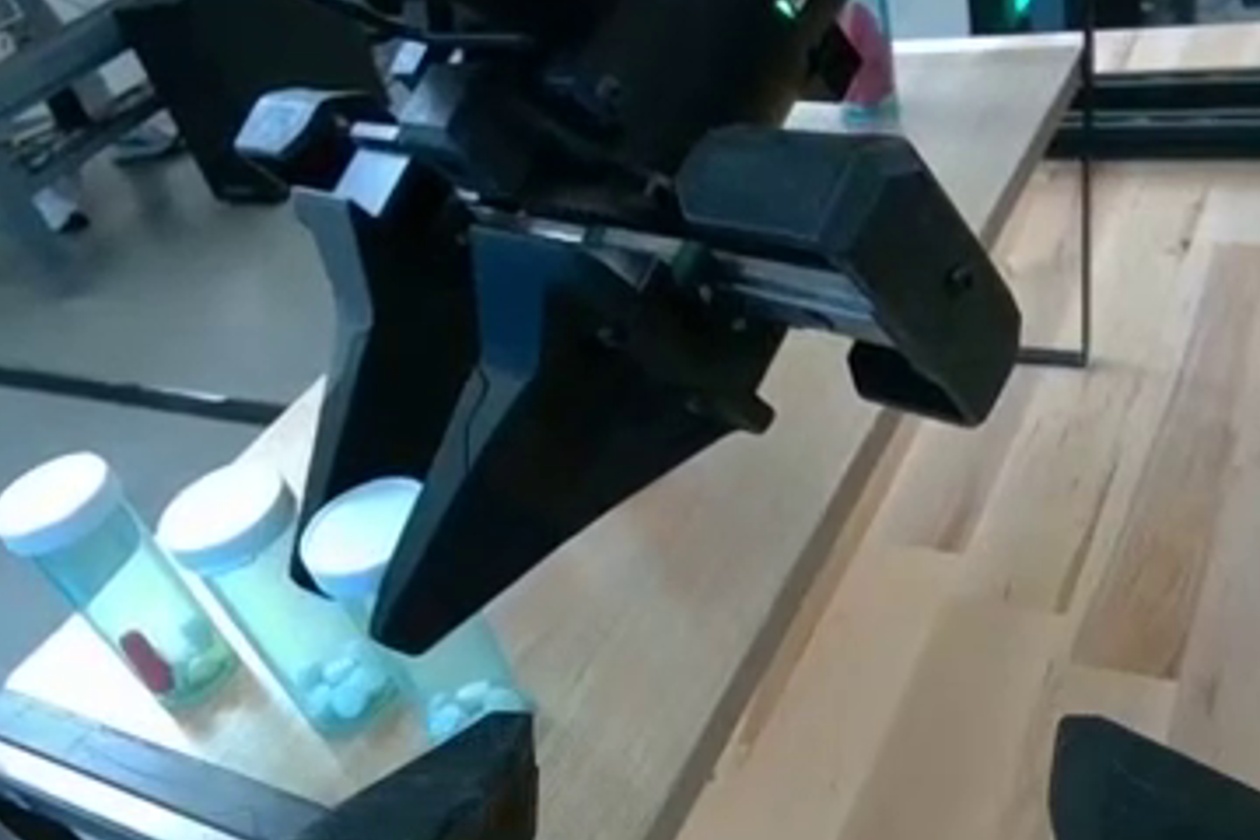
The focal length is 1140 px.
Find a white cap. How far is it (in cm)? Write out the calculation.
Position in the image: (229, 512)
Opposite edges: (182, 563), (271, 474)
Apparent size = sqrt((271 - 182)^2 + (563 - 474)^2) = 126 px
True size: about 2.4 cm
Distance = focal length * true size / apparent size = 1140 * 2.4 / 126 = 21.7 cm
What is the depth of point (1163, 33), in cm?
74.7
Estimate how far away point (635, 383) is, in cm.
20.7
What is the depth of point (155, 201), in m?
3.448
